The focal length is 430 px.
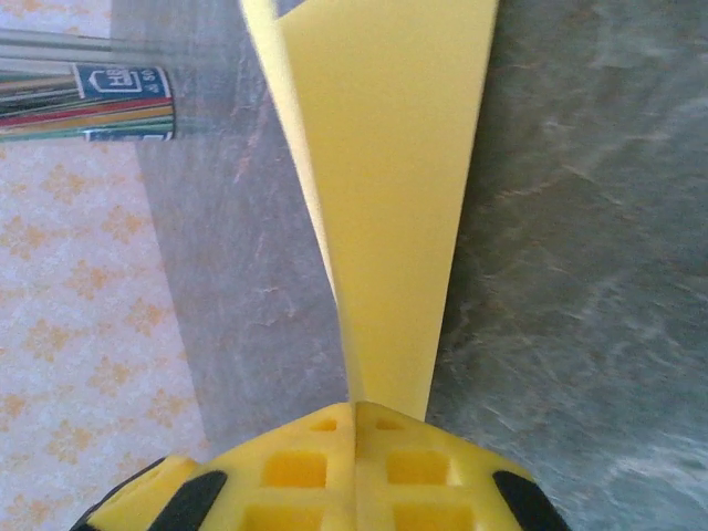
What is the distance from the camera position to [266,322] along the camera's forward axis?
30.6 centimetres

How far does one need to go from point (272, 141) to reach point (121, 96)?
0.216 m

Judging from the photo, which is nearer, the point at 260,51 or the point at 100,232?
the point at 260,51

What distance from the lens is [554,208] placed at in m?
0.112

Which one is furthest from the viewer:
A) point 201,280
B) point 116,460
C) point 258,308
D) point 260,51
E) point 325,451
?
point 116,460

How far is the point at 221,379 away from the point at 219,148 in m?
0.254

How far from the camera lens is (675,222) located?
9.0 centimetres

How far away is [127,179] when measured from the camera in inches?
25.47

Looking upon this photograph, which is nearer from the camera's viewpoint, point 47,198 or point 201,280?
point 201,280

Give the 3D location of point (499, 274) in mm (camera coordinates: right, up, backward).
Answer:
(43, -4, -131)

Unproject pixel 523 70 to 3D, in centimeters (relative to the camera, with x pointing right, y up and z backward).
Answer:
(4.3, 4.9, -11.1)

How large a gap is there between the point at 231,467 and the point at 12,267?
0.668 meters

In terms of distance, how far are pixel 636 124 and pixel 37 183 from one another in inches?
28.12

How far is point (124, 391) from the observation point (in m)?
0.610

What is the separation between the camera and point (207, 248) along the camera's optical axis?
0.396 metres

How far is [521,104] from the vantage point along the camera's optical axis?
113mm

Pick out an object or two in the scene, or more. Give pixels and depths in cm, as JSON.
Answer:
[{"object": "plane", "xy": [398, 166], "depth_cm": 13.1}]

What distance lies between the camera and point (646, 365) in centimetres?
10.1
